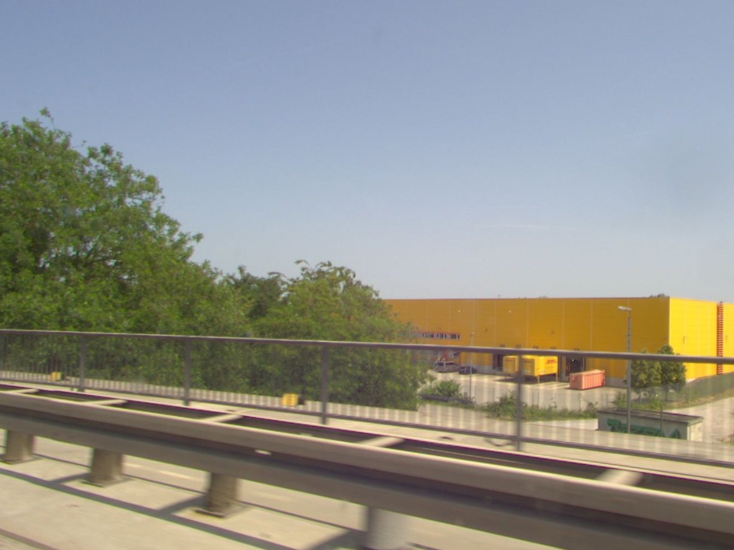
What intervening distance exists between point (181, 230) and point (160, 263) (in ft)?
10.7

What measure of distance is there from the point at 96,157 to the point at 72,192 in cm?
351

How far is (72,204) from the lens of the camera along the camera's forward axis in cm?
2074

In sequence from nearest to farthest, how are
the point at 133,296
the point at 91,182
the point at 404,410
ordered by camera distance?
the point at 133,296
the point at 91,182
the point at 404,410

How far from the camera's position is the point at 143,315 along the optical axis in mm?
21449

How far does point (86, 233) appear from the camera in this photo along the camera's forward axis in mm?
21489

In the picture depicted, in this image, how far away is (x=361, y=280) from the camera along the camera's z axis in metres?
38.7

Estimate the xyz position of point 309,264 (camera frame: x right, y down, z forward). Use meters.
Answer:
(-3.78, -0.61, 40.18)

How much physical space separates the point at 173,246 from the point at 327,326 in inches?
377

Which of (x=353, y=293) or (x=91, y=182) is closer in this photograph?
(x=91, y=182)

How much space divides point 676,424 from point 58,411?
41.6 meters

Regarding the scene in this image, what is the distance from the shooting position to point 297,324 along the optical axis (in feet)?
97.6

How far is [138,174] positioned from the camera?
25245 mm

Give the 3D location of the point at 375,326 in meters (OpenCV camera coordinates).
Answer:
(0.55, 2.95, 34.47)

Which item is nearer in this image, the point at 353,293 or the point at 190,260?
the point at 190,260

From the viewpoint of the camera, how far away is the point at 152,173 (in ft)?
83.0

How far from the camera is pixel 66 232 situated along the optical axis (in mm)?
20319

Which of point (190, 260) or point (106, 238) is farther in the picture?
point (190, 260)

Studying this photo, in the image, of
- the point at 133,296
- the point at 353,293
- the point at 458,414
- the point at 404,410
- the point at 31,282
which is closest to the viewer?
the point at 31,282

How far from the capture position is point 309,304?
103 ft

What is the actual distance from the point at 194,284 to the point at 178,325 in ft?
5.28

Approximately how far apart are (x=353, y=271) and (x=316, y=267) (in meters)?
2.51

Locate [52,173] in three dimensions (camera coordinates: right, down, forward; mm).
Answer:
(-10583, -3262, 21255)
